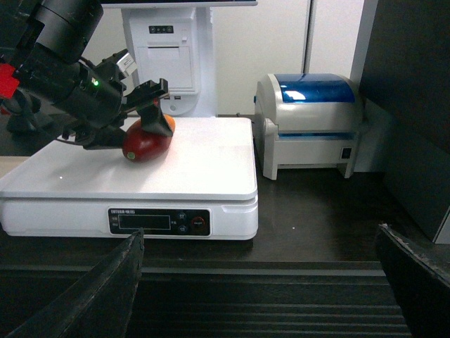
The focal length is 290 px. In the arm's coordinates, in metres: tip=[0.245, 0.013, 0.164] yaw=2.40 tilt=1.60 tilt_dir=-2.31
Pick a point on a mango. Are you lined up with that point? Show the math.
Mango: at (146, 144)
Where the gripper would land if lowered straight down: below the picture
Offset right in the picture ≈ -0.118 m
Offset up in the picture ≈ 0.256 m
Picture right, in the arm's axes = (cos(yaw), sin(yaw)) = (cos(2.40), sin(2.40)) = (-0.737, 0.675)
Picture up, in the arm's axes = (-sin(yaw), cos(yaw)) = (-0.675, -0.737)
Move = offset right * picture right + offset up * picture up = -0.118 * (-0.737, 0.675) + 0.256 * (-0.675, -0.737) = (-0.086, -0.268) m
Goal = tip + move = (0.245, 0.013) + (-0.086, -0.268) = (0.159, -0.255) m
Distance to move = sqrt((-0.086)^2 + (-0.268)^2) = 0.281 m
Lined up (within 0.02 m)? 0.281 >= 0.02, so no
